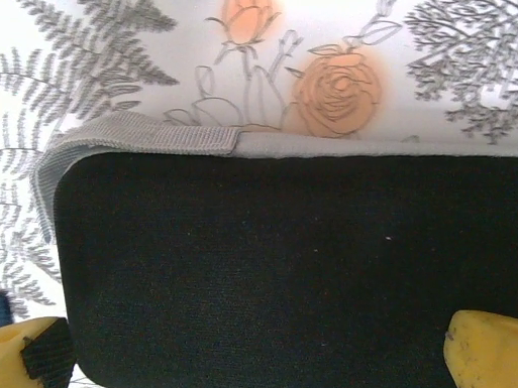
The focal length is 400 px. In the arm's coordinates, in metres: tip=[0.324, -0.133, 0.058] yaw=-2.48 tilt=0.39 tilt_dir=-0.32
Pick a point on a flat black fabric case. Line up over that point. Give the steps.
Flat black fabric case: pixel (312, 274)
Going straight down, the gripper lands at: (272, 305)
Error right in the image: about 0.011 m
Error up in the image: about 0.009 m
Image right, in the arm's axes = (cos(yaw), sin(yaw)) = (cos(-2.48), sin(-2.48)) = (-0.789, -0.614)
Image up, in the arm's axes = (-sin(yaw), cos(yaw)) = (0.614, -0.789)
Move = error right * image right + error up * image up = 0.011 * (-0.789, -0.614) + 0.009 * (0.614, -0.789) = (-0.003, -0.014) m
Goal = tip + move = (0.324, -0.133) + (-0.003, -0.014) = (0.321, -0.147) m
Length of the move = sqrt((-0.003)^2 + (-0.014)^2) = 0.014 m
Lined up to begin with (within 0.02 m)? 0.014 < 0.02, so yes
